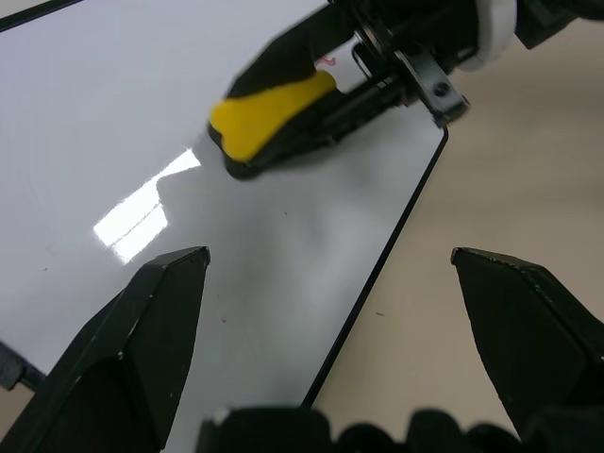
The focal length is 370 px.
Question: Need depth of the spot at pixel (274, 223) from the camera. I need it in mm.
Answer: 176 millimetres.

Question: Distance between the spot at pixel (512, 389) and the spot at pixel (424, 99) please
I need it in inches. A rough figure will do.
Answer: 4 inches.

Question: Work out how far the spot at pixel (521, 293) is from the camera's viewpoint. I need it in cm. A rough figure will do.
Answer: 7 centimetres.

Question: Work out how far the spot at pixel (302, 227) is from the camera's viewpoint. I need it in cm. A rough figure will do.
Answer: 18 centimetres.

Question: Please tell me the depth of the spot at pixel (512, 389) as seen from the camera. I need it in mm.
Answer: 76 millimetres.

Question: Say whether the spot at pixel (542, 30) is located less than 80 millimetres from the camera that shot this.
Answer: No.

